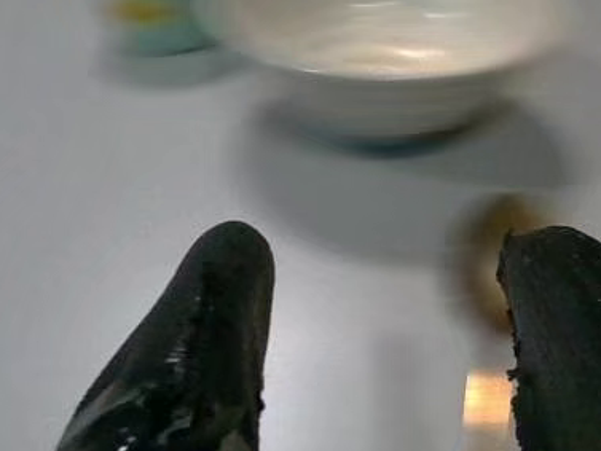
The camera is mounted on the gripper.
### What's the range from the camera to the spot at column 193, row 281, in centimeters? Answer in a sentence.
Relative to the camera, the spot at column 193, row 281 sits at a depth of 7.8 cm.

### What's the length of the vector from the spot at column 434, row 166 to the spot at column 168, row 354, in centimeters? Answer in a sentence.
The distance separating the spot at column 434, row 166 and the spot at column 168, row 354 is roughly 24.1 cm.

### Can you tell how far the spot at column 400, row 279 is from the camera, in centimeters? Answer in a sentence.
The distance from the camera to the spot at column 400, row 279 is 24.3 cm.

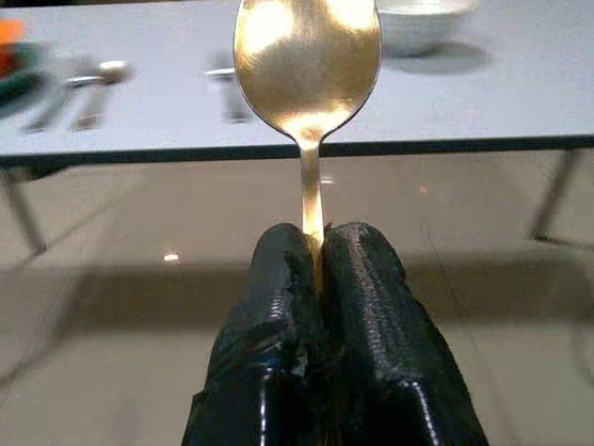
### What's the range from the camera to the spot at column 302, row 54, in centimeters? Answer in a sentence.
Relative to the camera, the spot at column 302, row 54 sits at a depth of 11.5 cm.

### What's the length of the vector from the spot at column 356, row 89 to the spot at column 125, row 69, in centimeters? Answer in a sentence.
The distance separating the spot at column 356, row 89 and the spot at column 125, row 69 is roughly 48.7 cm.

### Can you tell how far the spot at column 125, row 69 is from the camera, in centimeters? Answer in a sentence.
The distance from the camera to the spot at column 125, row 69 is 51.8 cm.

